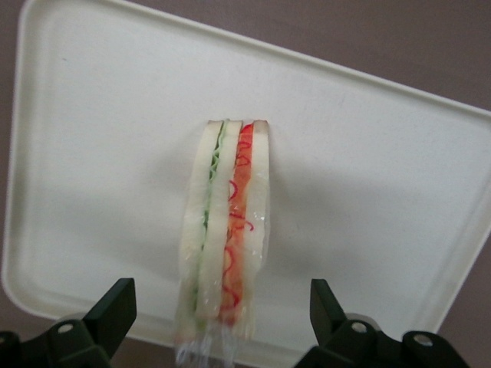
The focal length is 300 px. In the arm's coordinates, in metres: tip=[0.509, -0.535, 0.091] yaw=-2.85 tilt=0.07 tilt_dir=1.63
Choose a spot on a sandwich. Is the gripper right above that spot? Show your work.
Sandwich: at (225, 229)
Spot straight below the gripper: (226, 278)
Gap right in the picture ≈ -0.001 m
Gap up in the picture ≈ 0.025 m
Picture right, in the arm's axes = (cos(yaw), sin(yaw)) = (cos(-2.85), sin(-2.85)) = (-0.958, -0.287)
Picture up, in the arm's axes = (-sin(yaw), cos(yaw)) = (0.287, -0.958)
Move = gap right * picture right + gap up * picture up = -0.001 * (-0.958, -0.287) + 0.025 * (0.287, -0.958) = (0.008, -0.024) m
New position = tip + move = (0.509, -0.535) + (0.008, -0.024) = (0.517, -0.559) m
Length of the move = sqrt(0.008^2 + (-0.024)^2) = 0.025 m
Lined up (within 0.02 m)? 0.025 >= 0.02, so no
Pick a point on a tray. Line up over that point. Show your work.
Tray: at (116, 154)
Spot straight below the gripper: (226, 278)
Gap right in the picture ≈ -0.092 m
Gap up in the picture ≈ 0.061 m
Picture right, in the arm's axes = (cos(yaw), sin(yaw)) = (cos(-2.85), sin(-2.85)) = (-0.958, -0.287)
Picture up, in the arm's axes = (-sin(yaw), cos(yaw)) = (0.287, -0.958)
Move = gap right * picture right + gap up * picture up = -0.092 * (-0.958, -0.287) + 0.061 * (0.287, -0.958) = (0.106, -0.032) m
New position = tip + move = (0.509, -0.535) + (0.106, -0.032) = (0.615, -0.567) m
Length of the move = sqrt(0.106^2 + (-0.032)^2) = 0.111 m
Lined up before the move (within 0.02 m)? 0.111 >= 0.02, so no
